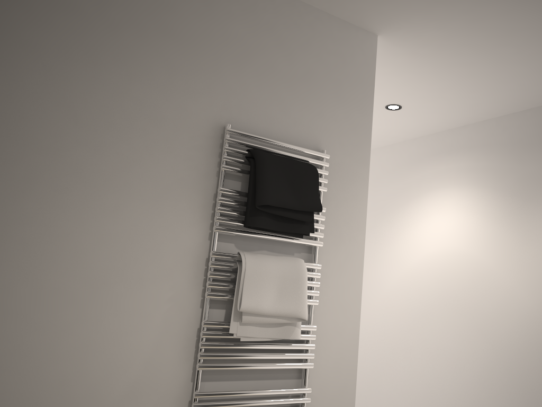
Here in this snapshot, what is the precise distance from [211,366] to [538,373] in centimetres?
198

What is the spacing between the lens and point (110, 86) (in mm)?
1551

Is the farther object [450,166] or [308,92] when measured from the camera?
[450,166]

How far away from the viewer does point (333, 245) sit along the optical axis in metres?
1.95

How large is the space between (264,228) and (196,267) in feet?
0.93

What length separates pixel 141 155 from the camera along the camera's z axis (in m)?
1.58

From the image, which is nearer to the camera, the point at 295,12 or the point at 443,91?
the point at 295,12

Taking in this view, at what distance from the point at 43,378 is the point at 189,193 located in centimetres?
71

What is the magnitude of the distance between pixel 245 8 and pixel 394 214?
234 cm

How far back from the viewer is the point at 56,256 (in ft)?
4.64

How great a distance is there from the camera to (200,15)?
1.75 m

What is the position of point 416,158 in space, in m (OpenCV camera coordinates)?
(1.12, -0.23, 3.62)

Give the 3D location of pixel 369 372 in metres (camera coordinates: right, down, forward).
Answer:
(0.76, 1.44, 3.65)

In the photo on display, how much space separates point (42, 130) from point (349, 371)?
57.6 inches

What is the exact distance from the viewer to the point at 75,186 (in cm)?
146

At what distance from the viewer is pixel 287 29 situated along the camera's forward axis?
1948 mm

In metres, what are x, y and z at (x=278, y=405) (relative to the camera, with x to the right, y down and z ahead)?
(0.03, 0.81, 1.74)

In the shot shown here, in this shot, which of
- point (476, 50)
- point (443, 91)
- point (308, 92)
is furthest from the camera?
point (443, 91)

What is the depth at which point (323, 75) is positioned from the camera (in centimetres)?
202

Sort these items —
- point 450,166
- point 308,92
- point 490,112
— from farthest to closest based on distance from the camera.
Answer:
point 450,166 > point 490,112 > point 308,92

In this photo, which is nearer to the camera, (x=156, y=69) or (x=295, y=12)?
(x=156, y=69)

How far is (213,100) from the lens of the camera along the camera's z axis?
5.71 ft

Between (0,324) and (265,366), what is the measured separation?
34.1 inches
